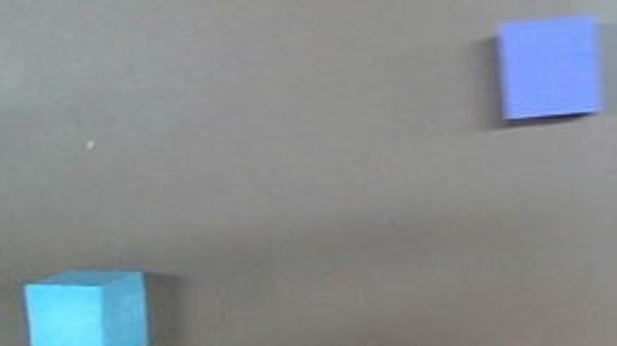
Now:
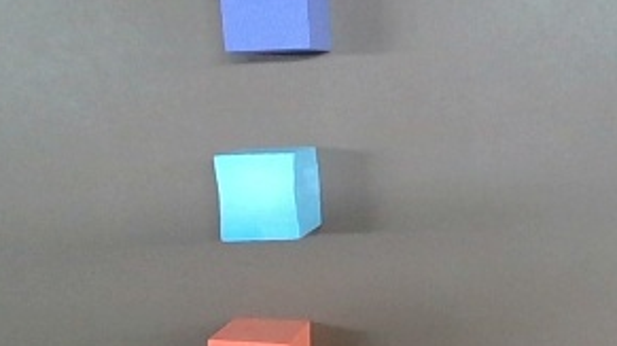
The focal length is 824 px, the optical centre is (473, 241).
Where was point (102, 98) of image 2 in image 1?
[350, 171]
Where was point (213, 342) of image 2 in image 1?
out of view
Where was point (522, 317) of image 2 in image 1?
out of view
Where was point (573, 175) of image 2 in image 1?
out of view
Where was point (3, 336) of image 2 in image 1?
out of view
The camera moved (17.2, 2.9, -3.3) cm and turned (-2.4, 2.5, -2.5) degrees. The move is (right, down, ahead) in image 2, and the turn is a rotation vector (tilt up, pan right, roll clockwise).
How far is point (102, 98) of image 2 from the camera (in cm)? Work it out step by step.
Same point in image 1: (350, 171)
Lens distortion: small
Without the rotation = (350, 171) rotated by (2.4, -2.5, 2.5) degrees = (316, 129)
Disparity in x = 316 − 102 = 214 px
Pixels from centre = 316 − 473 = -157 px
Depth = (focal length × move right − pixels from centre × move ahead) ÷ disparity = (824 × 17.2 − (-157) × (-3.3)) ÷ 214 = (14172.8 − 518.1) ÷ 214 = 13654.7 ÷ 214 = 63.8 cm
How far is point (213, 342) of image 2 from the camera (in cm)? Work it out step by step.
Same point in image 1: out of view, so can't triangulate
Depth ≈ 60.4 cm
